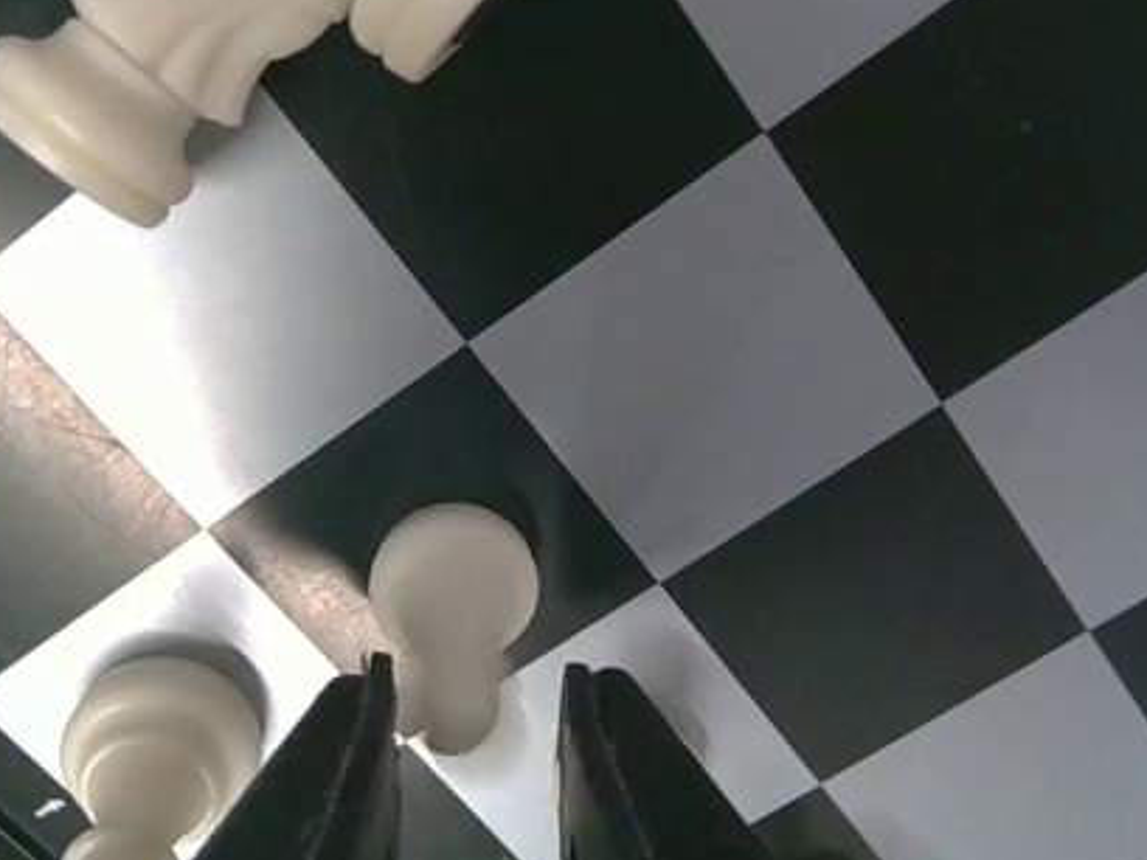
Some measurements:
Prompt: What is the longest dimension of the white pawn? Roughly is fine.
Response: About 2 cm.

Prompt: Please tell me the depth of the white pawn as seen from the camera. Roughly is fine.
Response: About 10 cm.

